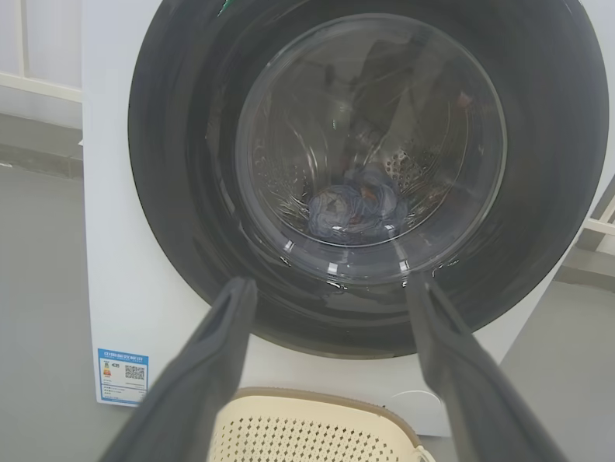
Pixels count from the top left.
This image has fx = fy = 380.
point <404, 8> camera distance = 31.2 centimeters
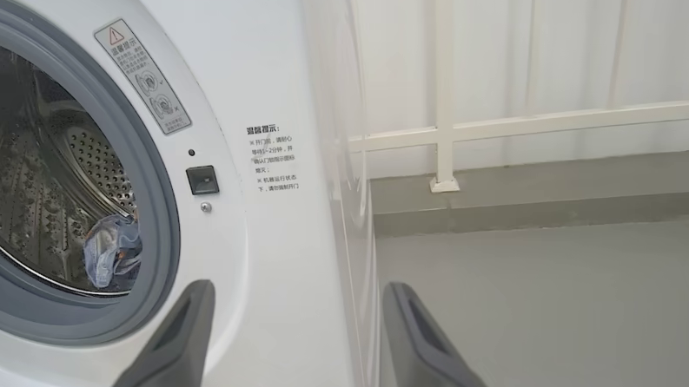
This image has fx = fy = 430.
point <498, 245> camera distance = 104.7 centimeters
